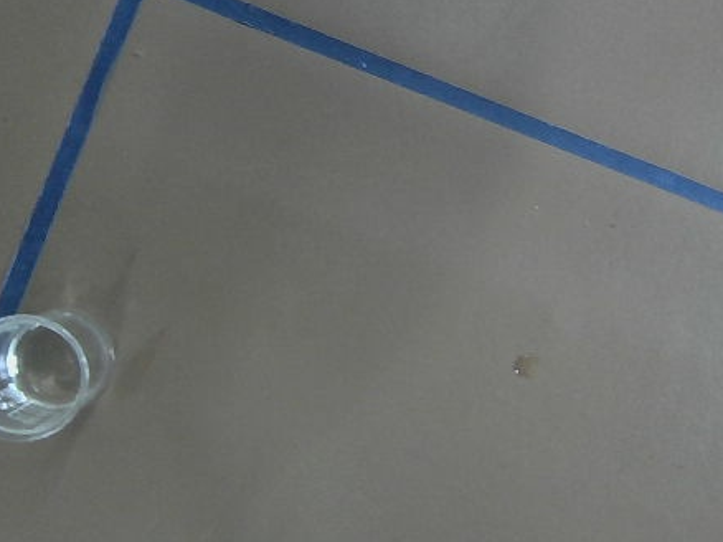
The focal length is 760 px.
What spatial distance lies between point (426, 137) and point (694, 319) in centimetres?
17.0

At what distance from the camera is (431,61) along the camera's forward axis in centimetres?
37.7

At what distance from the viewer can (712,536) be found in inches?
15.61

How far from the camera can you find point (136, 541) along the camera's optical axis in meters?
0.370

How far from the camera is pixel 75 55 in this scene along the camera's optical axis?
1.188ft

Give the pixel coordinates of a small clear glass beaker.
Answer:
[28, 377]

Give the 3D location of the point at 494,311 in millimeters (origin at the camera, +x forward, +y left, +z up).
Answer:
(383, -67, -20)

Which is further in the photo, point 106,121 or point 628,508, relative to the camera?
point 628,508

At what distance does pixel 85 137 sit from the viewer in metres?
0.364

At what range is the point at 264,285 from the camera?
1.222 feet

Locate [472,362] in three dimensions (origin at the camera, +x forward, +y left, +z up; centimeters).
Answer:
(38.3, -5.6, -4.6)

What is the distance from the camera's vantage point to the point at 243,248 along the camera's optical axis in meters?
0.371

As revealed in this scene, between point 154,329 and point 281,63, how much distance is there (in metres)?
0.141

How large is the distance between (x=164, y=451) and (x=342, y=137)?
0.173m

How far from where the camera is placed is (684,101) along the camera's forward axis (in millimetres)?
389

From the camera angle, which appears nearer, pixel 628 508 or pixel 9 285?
pixel 9 285

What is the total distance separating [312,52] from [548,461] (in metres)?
0.237
